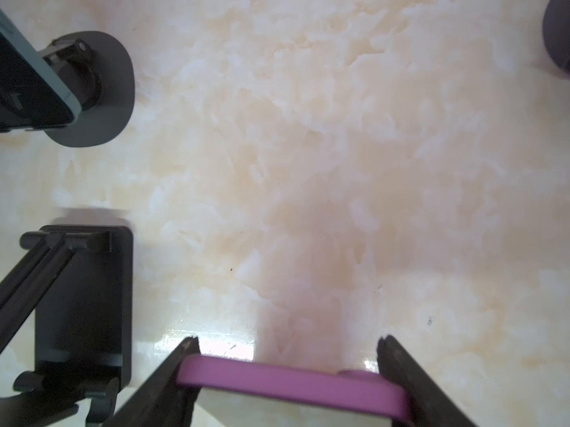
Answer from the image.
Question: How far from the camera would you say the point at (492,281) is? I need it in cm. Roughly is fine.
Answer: 16 centimeters.

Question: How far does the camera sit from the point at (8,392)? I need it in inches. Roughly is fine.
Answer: 7 inches.

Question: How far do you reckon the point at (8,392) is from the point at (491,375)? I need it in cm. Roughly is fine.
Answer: 36 centimeters.

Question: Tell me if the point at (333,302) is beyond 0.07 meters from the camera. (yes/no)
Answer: Yes.

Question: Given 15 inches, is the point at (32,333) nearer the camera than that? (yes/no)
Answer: Yes.

